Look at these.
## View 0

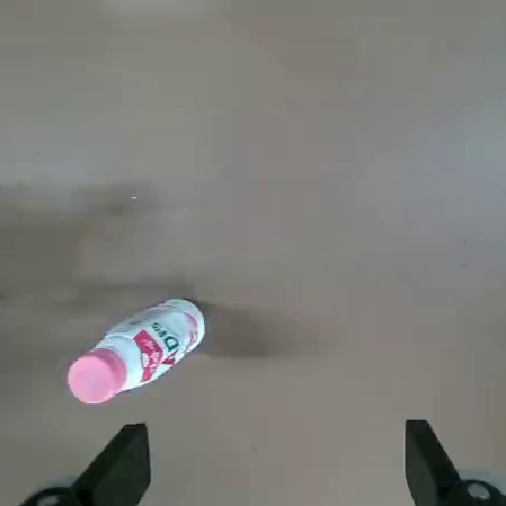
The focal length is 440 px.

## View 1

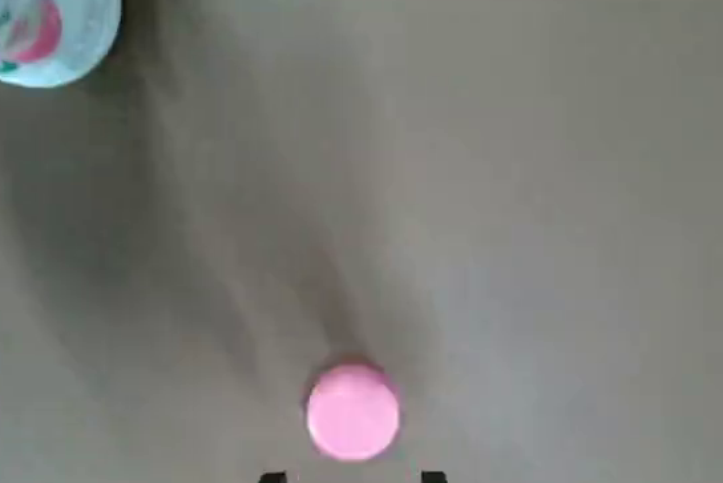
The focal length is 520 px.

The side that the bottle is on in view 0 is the left.
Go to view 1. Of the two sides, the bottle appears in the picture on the left.
